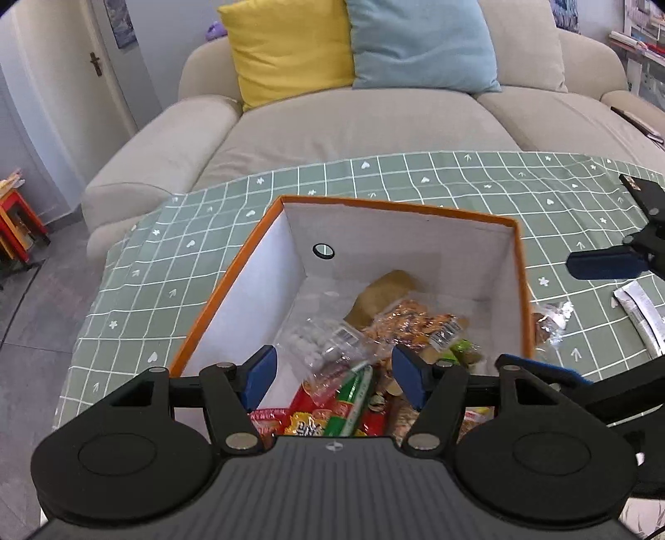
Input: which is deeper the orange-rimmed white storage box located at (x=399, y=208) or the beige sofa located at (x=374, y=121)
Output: the beige sofa
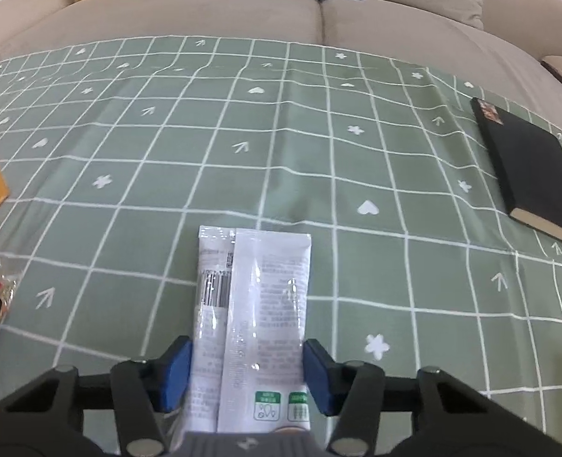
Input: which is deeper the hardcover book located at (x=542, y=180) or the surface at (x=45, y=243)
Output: the hardcover book located at (x=542, y=180)
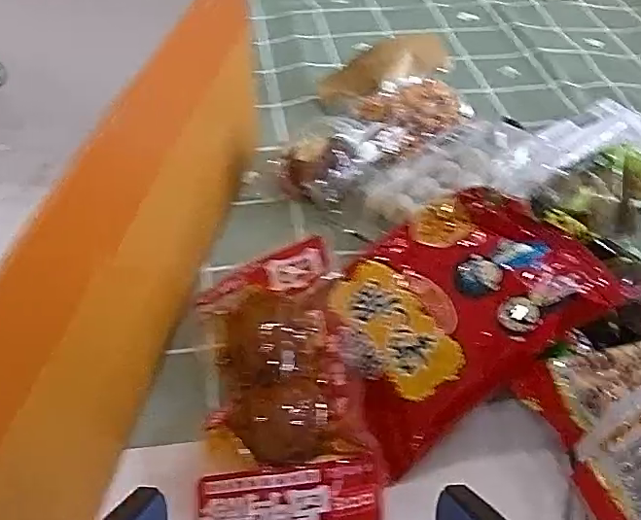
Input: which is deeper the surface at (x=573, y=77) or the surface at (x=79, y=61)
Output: the surface at (x=573, y=77)
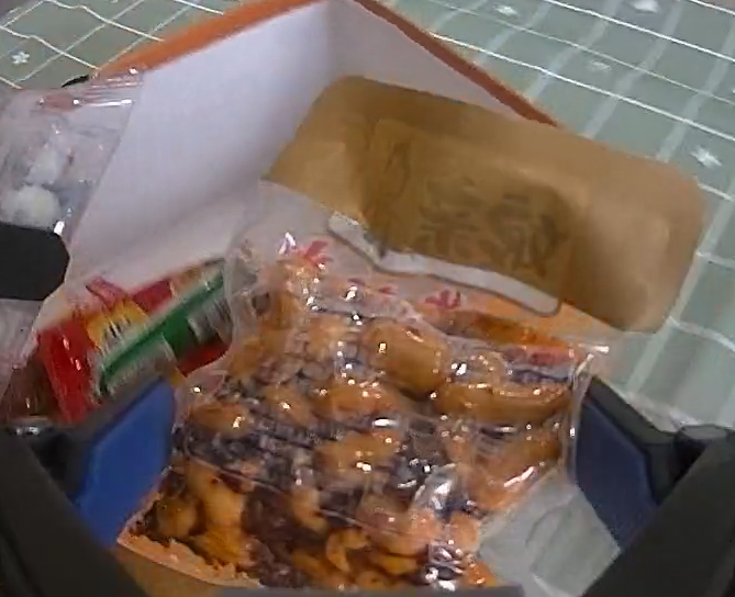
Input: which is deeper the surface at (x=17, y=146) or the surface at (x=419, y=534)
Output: the surface at (x=17, y=146)
